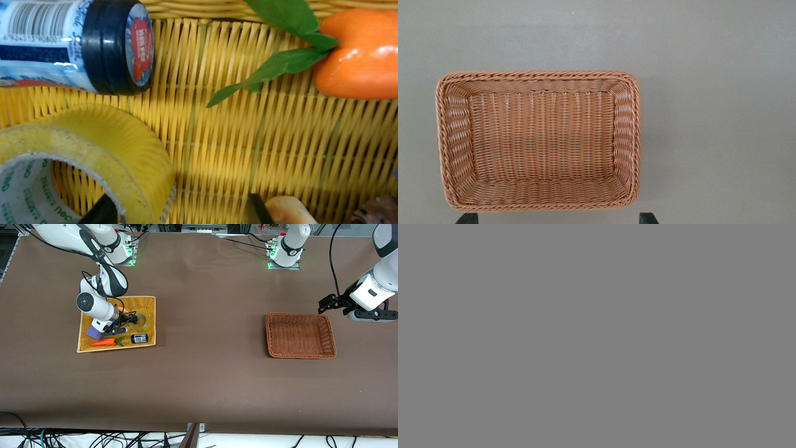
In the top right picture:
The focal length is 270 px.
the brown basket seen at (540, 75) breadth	0.231 metres
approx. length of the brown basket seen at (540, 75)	0.325 metres
